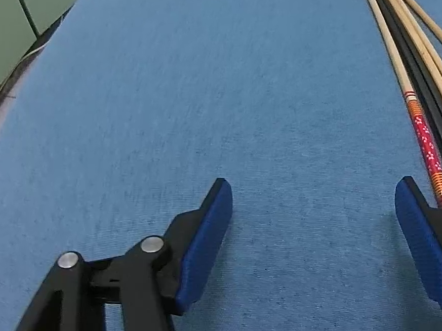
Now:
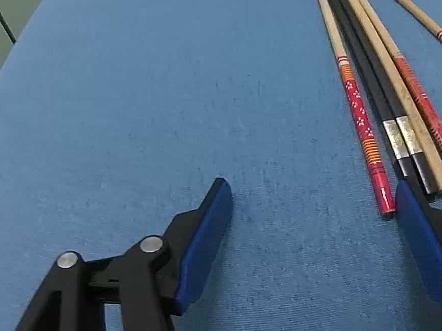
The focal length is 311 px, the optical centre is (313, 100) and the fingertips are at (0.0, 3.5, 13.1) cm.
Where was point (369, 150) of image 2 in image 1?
[436, 181]
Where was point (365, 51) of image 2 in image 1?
[430, 87]
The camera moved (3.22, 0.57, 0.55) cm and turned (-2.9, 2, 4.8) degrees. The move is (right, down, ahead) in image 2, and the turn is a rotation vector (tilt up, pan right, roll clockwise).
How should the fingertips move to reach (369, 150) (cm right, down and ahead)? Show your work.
In image 1: (436, 181)
Lens distortion: too large to triangulate
Estimated depth ≈ 13.1 cm
Right of the camera = (x − centre x) × depth / focal length = (369 − 313) × 13.1 / 311 = 2.4 cm
Down from the camera = (y − centre y) × depth / focal length = (150 − 100) × 13.1 / 311 = 2.1 cm
Offset = (right, down, depth) − fingertips = (2.4, 2.1, 13.1) − (0.0, 3.5, 13.1) = (2.4, -1.4, 0.0) cm
Between the fingers? maybe
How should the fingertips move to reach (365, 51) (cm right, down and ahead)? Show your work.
In image 1: (430, 87)
Lens distortion: too large to triangulate
Estimated depth ≈ 17.0 cm
Right of the camera = (x − centre x) × depth / focal length = (365 − 313) × 17.0 / 311 = 2.8 cm
Down from the camera = (y − centre y) × depth / focal length = (51 − 100) × 17.0 / 311 = -2.7 cm
Offset = (right, down, depth) − fingertips = (2.8, -2.7, 17.0) − (0.0, 3.5, 13.1) = (2.8, -6.2, 3.9) cm
Between the fingers? no
